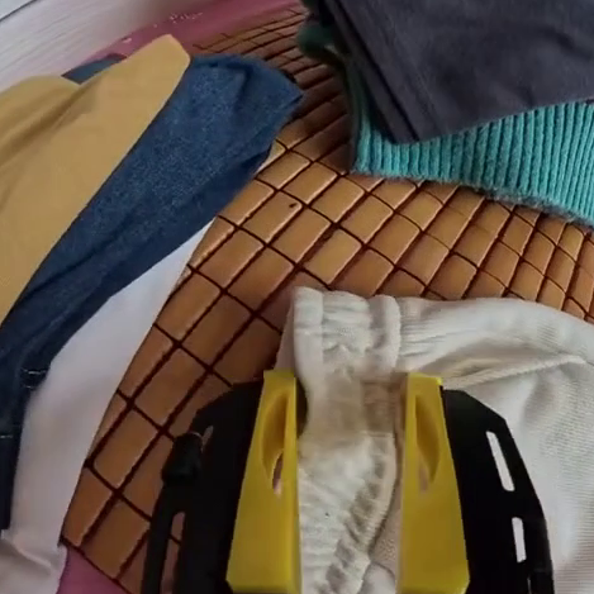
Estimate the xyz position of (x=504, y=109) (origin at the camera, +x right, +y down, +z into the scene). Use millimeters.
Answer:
(134, -136, 203)

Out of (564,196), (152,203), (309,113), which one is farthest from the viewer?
(309,113)

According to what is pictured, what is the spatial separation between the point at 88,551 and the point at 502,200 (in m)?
0.39

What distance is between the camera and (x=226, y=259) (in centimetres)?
22.6

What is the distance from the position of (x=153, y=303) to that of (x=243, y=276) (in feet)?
0.18

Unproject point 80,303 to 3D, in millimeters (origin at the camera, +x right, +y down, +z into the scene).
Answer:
(-107, -1, 162)

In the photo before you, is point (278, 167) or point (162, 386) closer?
point (162, 386)

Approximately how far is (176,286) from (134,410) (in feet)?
0.25

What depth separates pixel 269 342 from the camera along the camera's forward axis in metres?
0.20

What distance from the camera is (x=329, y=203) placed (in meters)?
0.25

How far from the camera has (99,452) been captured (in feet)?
0.55

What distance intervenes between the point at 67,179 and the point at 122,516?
0.16m

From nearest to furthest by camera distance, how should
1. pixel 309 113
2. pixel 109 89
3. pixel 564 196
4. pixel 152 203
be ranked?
pixel 109 89 < pixel 152 203 < pixel 564 196 < pixel 309 113

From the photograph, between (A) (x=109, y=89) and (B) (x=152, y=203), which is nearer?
(A) (x=109, y=89)

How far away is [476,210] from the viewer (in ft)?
0.88

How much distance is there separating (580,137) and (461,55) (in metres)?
0.12

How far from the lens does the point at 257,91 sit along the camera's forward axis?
7.76 inches

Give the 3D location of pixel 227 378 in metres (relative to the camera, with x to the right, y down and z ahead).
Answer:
(-0.039, 0.043, 0.192)

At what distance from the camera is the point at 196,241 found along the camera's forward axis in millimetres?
217

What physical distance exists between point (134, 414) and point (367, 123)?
0.24m

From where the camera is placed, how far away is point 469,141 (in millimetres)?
231

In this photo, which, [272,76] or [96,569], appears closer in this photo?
[96,569]

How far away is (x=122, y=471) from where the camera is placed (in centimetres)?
16.3
